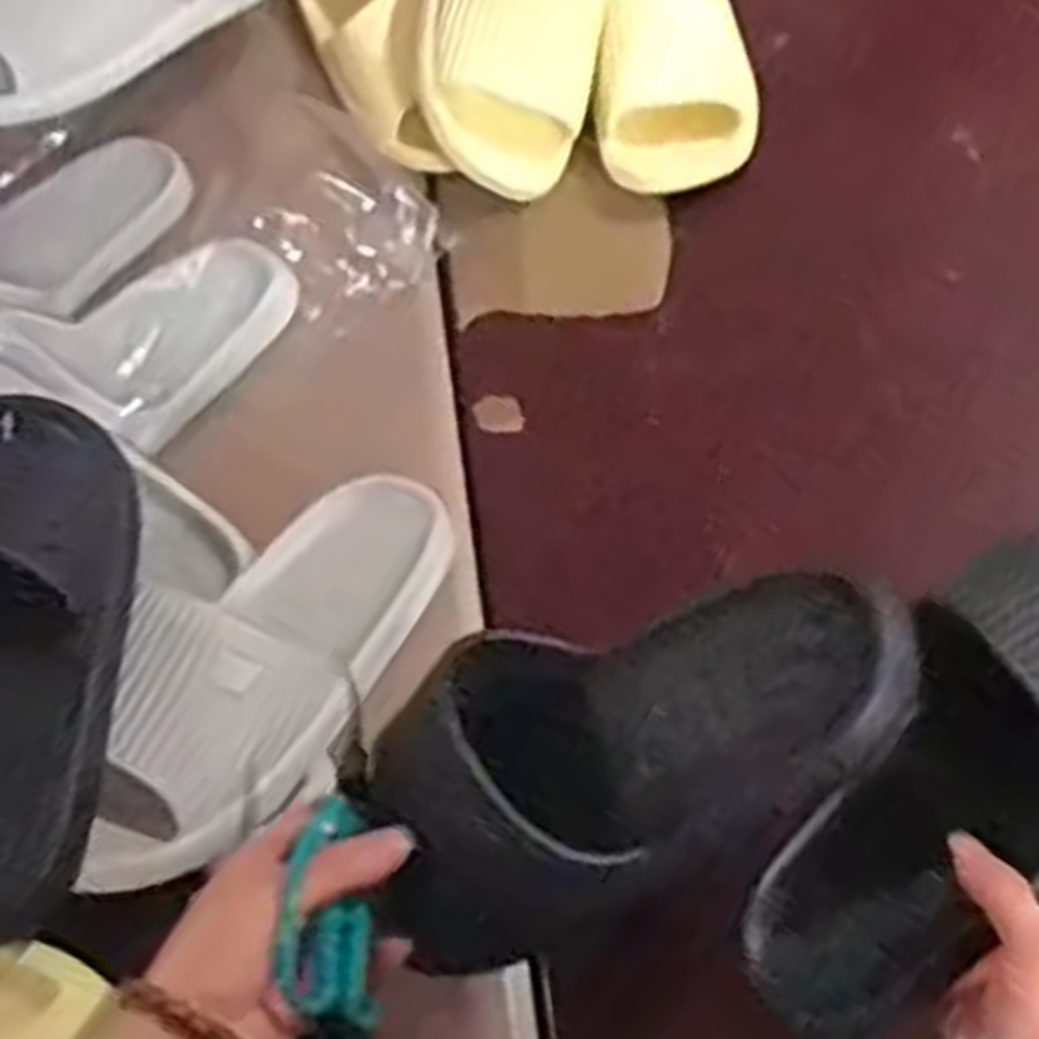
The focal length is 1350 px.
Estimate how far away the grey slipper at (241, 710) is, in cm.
66.7
